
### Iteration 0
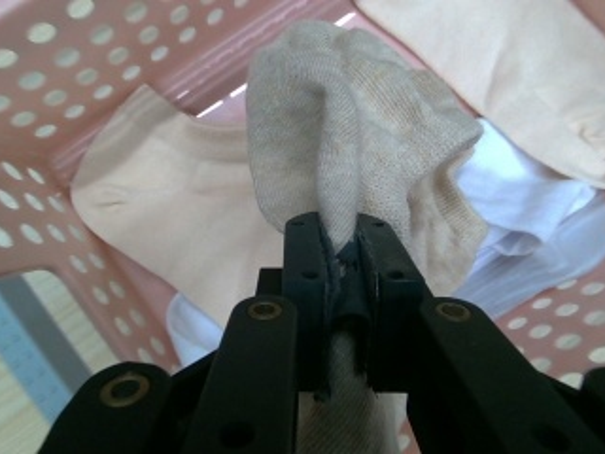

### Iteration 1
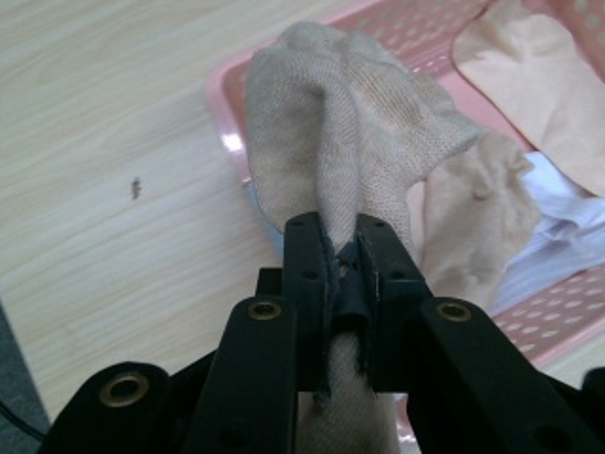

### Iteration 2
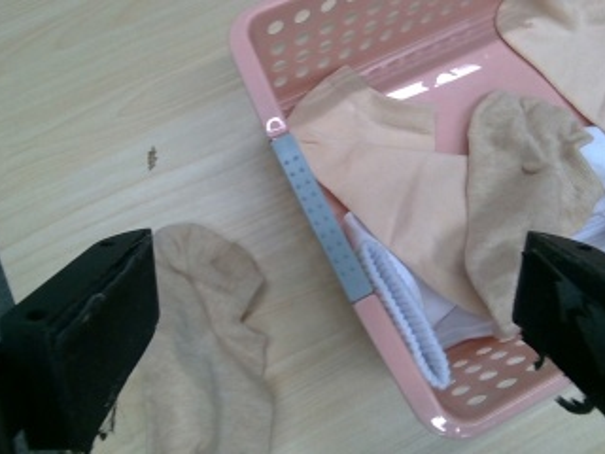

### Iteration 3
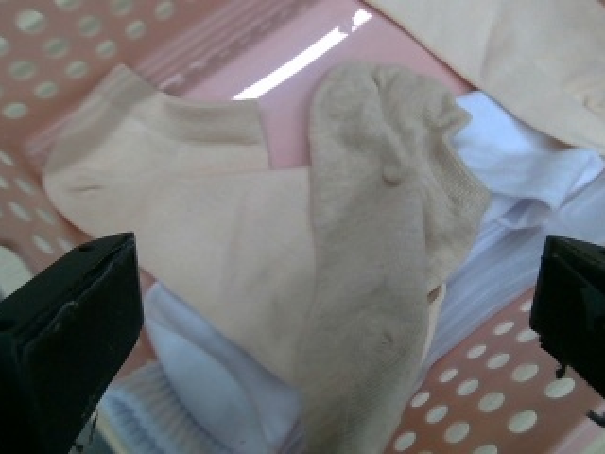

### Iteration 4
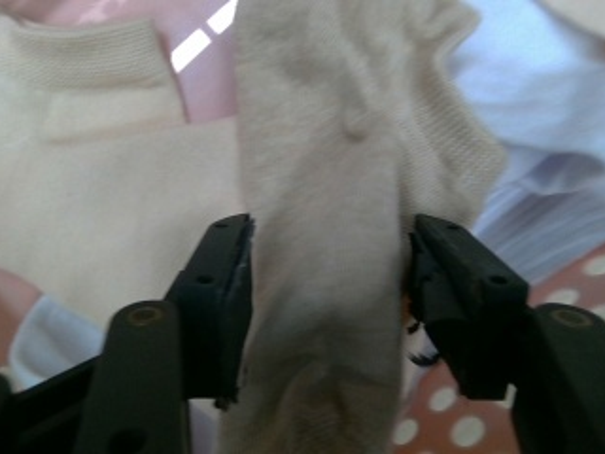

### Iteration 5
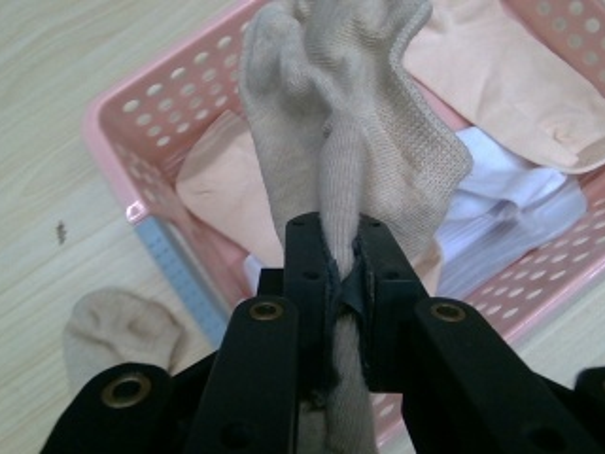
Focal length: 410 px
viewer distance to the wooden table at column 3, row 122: 0.291 m
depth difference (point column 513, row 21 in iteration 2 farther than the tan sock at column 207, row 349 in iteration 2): 0.039 m
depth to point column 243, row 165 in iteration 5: 0.274 m
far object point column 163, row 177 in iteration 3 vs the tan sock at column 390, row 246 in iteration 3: Point column 163, row 177 in iteration 3
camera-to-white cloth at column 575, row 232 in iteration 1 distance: 0.254 m
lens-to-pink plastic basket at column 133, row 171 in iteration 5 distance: 0.208 m
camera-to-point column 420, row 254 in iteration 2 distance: 0.237 m
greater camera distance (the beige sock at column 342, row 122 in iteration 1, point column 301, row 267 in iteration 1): The beige sock at column 342, row 122 in iteration 1
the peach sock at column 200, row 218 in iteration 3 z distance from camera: 0.178 m
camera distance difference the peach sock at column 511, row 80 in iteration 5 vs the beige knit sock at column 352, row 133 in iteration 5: 0.156 m
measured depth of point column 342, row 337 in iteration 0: 0.087 m
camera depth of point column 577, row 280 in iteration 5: 0.186 m
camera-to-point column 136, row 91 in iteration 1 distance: 0.301 m
